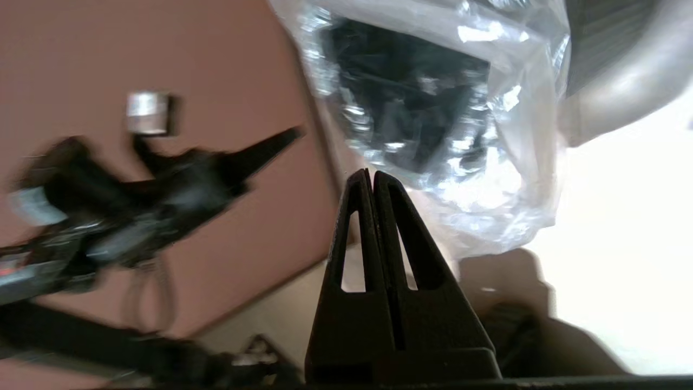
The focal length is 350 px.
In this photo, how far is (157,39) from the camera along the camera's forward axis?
2.339ft

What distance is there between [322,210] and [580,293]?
66.4 cm

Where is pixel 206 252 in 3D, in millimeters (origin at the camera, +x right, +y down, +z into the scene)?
(-339, 135, 836)

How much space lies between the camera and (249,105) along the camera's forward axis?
2.785ft

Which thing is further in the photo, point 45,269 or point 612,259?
point 612,259

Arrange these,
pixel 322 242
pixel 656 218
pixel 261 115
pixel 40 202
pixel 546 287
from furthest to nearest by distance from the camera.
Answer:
pixel 322 242
pixel 261 115
pixel 546 287
pixel 656 218
pixel 40 202

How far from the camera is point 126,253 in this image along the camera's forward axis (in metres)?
0.31

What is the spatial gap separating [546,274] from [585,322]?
3.58 inches

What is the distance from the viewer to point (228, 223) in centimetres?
86.5

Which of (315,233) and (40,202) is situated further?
(315,233)

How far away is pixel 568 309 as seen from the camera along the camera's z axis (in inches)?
22.37

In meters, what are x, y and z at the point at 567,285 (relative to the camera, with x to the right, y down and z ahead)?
(0.352, 0.142, 0.552)

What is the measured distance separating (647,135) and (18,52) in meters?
0.95

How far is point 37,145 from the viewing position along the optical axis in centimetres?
63.1

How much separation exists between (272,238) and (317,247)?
0.486 ft

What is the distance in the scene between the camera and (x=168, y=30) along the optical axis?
721 millimetres

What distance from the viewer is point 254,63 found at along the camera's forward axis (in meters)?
0.84

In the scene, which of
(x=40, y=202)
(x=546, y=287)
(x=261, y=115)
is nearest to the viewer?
(x=40, y=202)

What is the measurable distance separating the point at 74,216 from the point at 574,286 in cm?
65.2

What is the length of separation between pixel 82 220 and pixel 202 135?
53.2 centimetres

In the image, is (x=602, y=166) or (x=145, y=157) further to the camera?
(x=602, y=166)

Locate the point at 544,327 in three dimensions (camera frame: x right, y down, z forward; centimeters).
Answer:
(35.4, 23.5, 62.0)

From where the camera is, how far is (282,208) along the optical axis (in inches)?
37.31
